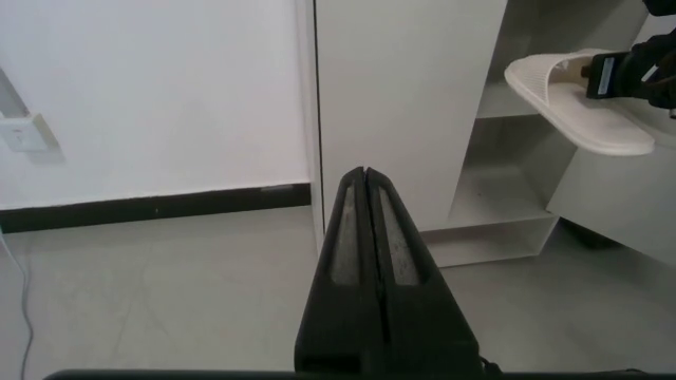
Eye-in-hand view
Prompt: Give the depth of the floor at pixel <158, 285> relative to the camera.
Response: 78.3cm

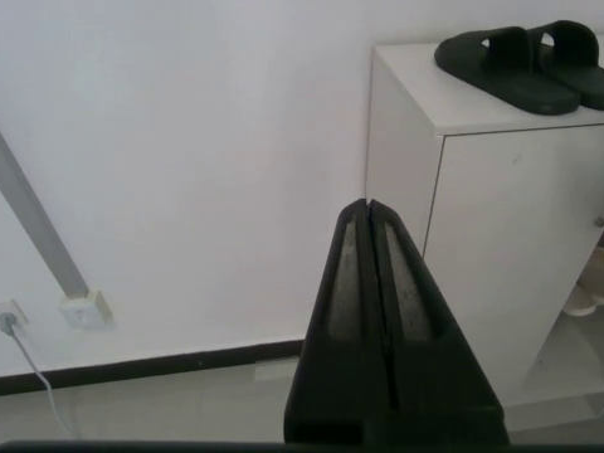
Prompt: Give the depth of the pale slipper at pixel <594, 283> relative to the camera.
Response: 79.7cm

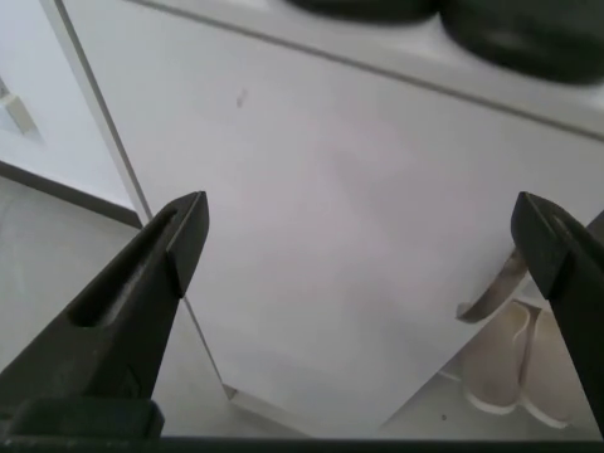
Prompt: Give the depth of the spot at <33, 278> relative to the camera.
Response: 105.8cm

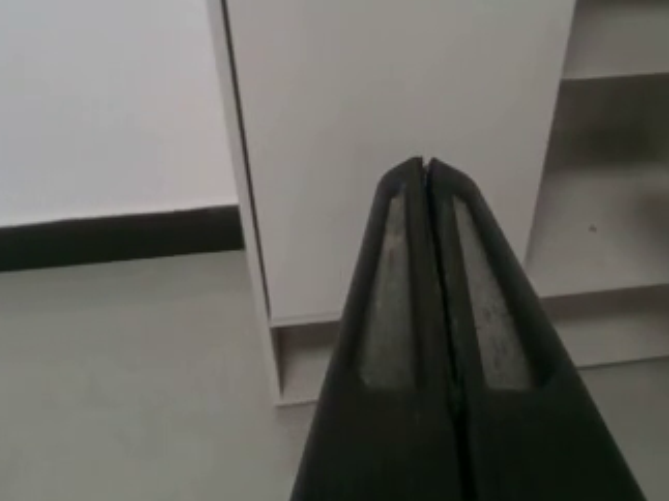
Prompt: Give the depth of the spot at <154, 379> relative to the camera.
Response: 81.6cm

